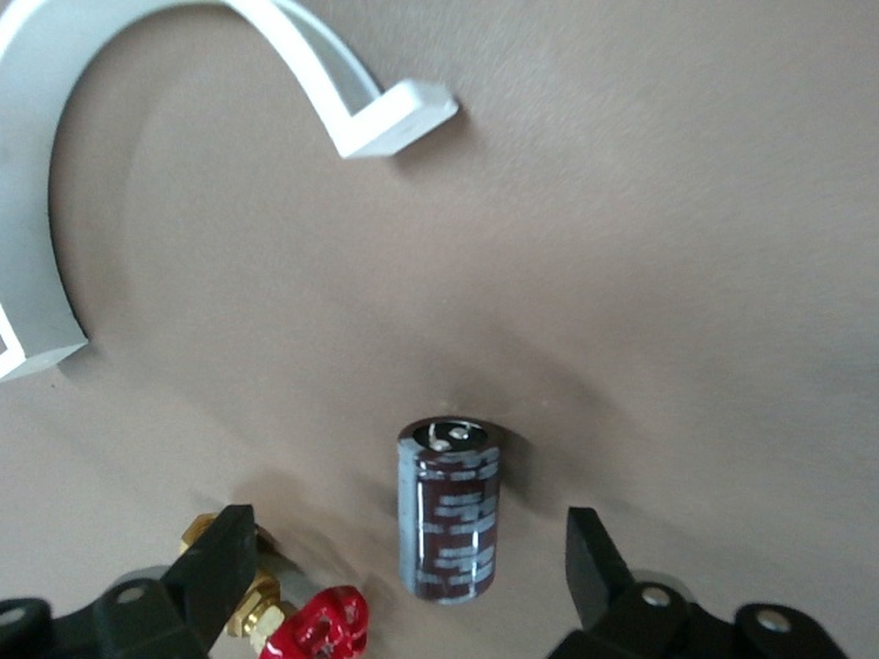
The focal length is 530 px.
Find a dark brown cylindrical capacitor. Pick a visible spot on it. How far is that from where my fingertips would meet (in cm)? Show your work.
Where the fingertips would meet: at (410, 536), depth ≈ 16.4 cm
Dark brown cylindrical capacitor: at (449, 453), depth ≈ 14.4 cm
Forward = object depth − fingertip depth = 14.4 − 16.4 = -2.0 cm
Right of the fingertips ≈ 1.2 cm
Down from the fingertips ≈ -3.0 cm
Distance = √(forward² + right² + down²) = √((-2.0)² + 1.2² + (-3.0)²) = 3.8 cm
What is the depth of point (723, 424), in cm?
14.2
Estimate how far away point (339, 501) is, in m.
0.190
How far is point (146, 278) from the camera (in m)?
0.196
